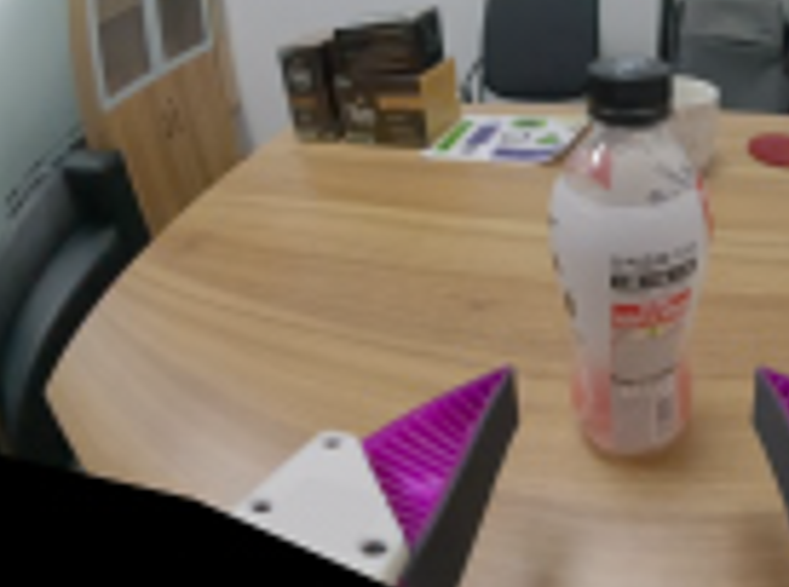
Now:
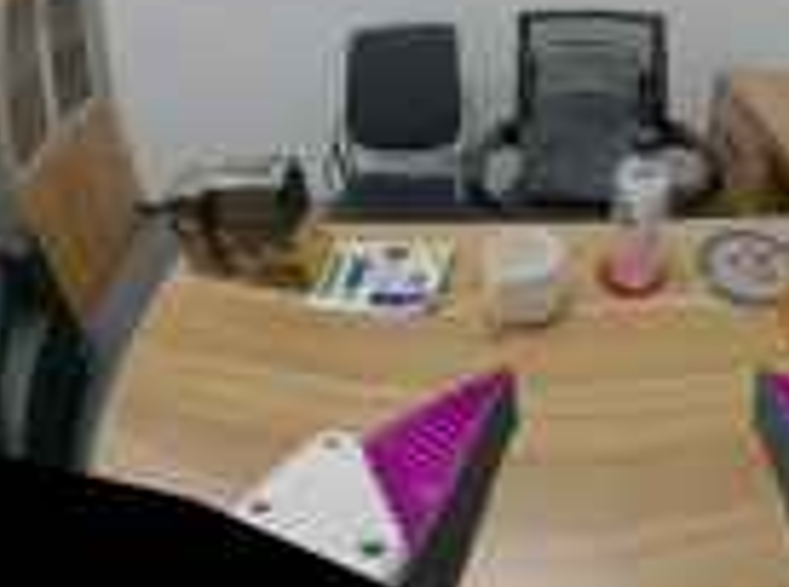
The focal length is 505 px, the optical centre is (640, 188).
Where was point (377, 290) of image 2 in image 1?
[503, 147]
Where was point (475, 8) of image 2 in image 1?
out of view
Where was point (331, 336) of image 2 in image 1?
[441, 180]
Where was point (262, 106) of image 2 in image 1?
hidden
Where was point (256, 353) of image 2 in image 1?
[348, 194]
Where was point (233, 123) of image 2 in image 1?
hidden
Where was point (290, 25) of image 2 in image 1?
out of view
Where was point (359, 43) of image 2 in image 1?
out of view
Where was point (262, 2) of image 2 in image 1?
out of view
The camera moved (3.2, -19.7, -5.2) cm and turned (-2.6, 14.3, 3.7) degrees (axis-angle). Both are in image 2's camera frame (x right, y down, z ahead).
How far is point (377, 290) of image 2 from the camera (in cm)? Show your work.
In image 1: (503, 147)
Lens distortion: too large to triangulate
Depth ≈ 59.3 cm
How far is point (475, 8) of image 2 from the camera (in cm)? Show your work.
In image 1: out of view, so can't triangulate
Depth ≈ 157.9 cm
